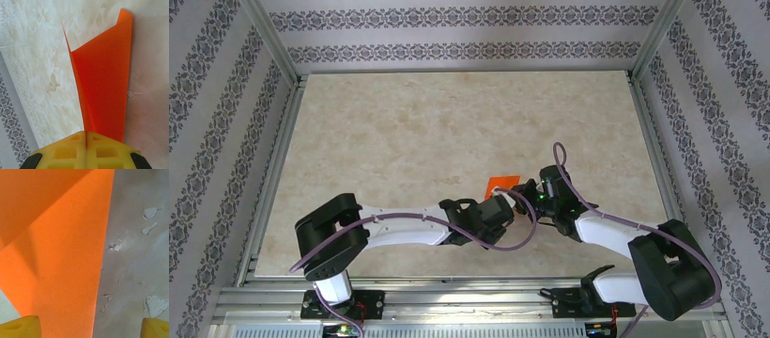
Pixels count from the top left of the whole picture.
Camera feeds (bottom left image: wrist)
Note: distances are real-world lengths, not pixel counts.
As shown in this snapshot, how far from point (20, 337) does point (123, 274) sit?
77 mm

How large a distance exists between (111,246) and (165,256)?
0.03 metres

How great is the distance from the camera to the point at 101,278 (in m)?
0.13

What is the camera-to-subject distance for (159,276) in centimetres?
13.1

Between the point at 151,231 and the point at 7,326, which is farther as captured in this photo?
the point at 151,231

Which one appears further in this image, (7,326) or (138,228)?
(138,228)

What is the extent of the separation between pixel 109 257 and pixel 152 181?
56 millimetres

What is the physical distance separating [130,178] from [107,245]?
0.05 metres

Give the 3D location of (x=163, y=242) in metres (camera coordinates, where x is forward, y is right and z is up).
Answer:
(0.132, 0.049, 0.007)

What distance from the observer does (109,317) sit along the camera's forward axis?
132mm

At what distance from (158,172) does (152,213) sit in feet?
0.09

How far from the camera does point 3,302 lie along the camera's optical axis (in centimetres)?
13.9

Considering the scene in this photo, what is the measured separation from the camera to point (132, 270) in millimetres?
133

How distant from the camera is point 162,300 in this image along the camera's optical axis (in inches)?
5.12

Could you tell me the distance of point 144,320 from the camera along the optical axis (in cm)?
9.1

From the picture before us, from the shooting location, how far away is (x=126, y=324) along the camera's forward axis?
13.1 cm

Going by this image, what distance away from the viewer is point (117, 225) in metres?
0.14

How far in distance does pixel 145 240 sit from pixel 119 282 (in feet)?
0.10

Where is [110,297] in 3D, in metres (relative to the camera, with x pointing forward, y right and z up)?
(0.133, 0.016, -0.027)

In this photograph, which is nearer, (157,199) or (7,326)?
(7,326)

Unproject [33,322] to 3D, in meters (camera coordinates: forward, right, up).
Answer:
(0.086, -0.020, -0.027)
